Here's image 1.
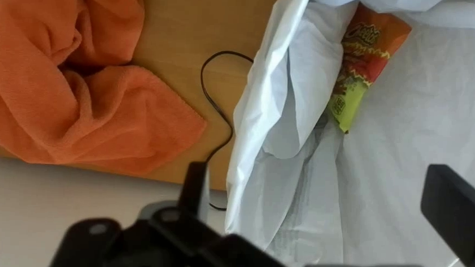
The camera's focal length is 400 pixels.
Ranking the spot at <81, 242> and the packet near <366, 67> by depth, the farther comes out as the packet near <366, 67>.
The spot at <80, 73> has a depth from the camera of 54.5 centimeters.
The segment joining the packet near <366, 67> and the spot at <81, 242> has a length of 36.7 centimeters.
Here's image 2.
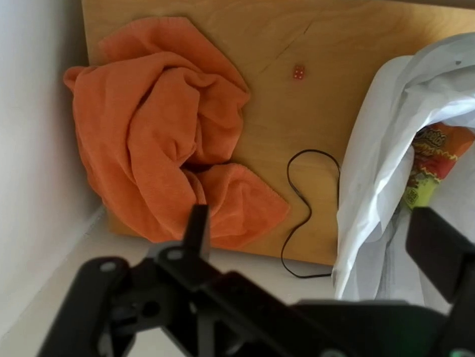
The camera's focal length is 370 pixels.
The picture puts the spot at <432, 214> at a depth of 14.5 centimeters.
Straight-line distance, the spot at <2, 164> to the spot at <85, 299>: 51.6 centimeters.
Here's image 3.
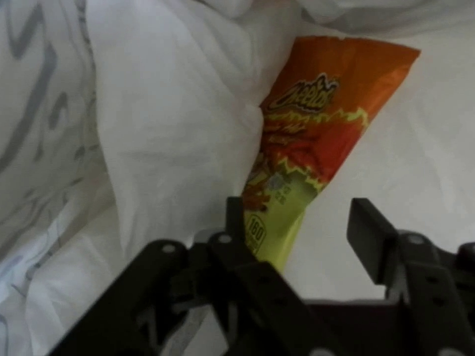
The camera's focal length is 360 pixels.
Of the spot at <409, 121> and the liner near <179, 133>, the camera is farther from the spot at <409, 121>.
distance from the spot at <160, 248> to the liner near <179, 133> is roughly 4.7 centimeters
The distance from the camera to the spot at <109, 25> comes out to 11.7 centimeters.
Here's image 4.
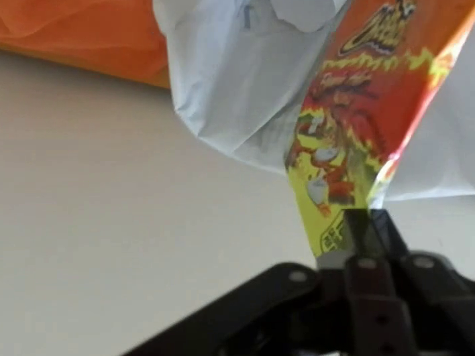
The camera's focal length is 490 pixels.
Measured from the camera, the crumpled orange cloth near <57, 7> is 47.4 centimeters away.
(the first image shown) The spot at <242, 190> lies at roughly 30.5 centimeters from the camera.
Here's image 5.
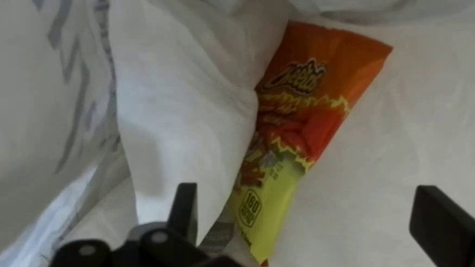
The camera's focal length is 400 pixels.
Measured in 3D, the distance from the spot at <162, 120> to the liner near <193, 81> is 2.7 centimeters.
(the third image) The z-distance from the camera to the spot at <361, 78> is 16.3 centimeters.
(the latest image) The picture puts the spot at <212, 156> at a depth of 19.7 centimeters.
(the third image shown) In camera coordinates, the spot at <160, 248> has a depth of 11.4 centimeters.
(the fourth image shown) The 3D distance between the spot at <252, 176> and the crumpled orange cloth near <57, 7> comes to 25.8 centimeters.
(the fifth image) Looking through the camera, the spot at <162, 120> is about 17.1 centimeters away.
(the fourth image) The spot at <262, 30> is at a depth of 35.2 centimeters.
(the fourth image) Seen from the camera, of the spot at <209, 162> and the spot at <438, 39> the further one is the spot at <209, 162>.
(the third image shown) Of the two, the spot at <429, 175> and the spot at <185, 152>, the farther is the spot at <429, 175>.
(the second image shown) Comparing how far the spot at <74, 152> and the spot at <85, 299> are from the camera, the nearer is the spot at <85, 299>.
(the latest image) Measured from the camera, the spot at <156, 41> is 16.9 centimeters away.
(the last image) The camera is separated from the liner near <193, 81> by 18.6 centimeters.
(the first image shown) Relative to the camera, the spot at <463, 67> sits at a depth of 36.3 centimeters.
